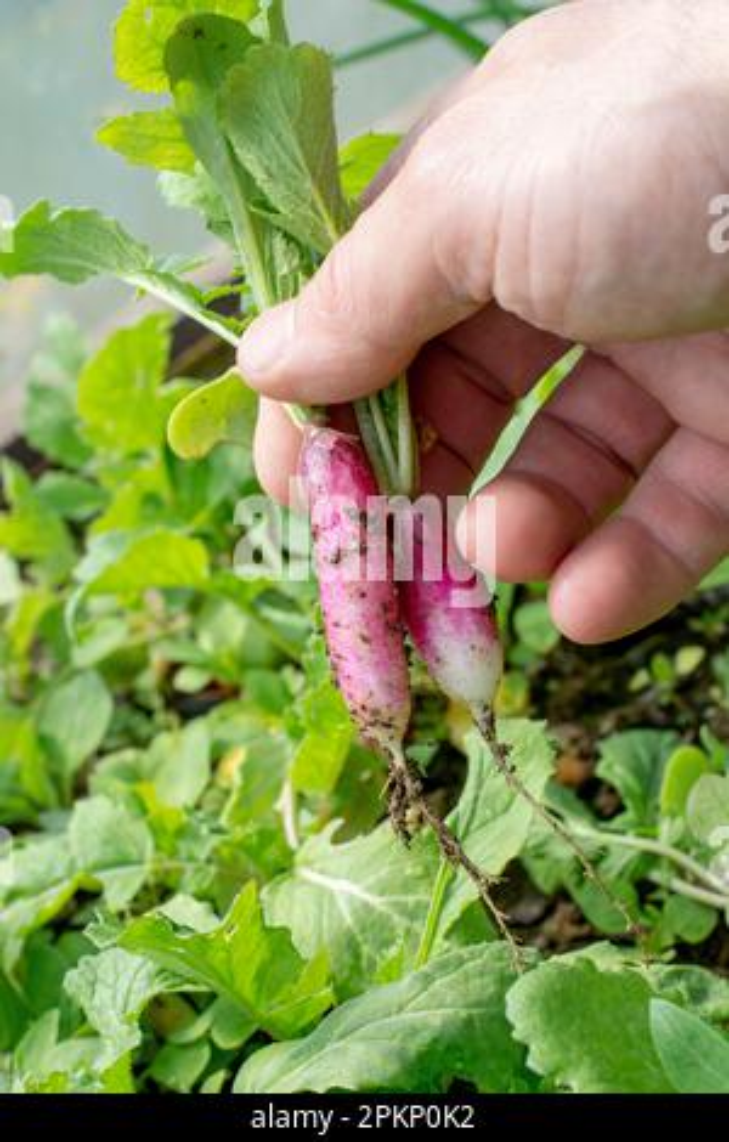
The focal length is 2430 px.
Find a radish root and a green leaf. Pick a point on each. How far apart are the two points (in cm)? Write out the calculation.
Radish root: at (545, 812), depth ≈ 58.0 cm
Green leaf: at (407, 1036), depth ≈ 55.8 cm
Gap in the image plane ≈ 5.9 cm
Depth gap = 58.0 − 55.8 = 2.2 cm
Total distance = √(gap in the image plane² + depth gap²) = √(5.9² + 2.2²) = 6.3 cm
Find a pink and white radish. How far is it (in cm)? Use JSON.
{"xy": [368, 623], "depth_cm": 59.1}
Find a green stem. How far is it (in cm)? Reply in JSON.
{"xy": [407, 441], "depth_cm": 60.0}
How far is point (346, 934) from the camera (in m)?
0.64
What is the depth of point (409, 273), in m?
0.54
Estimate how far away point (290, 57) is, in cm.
55.5
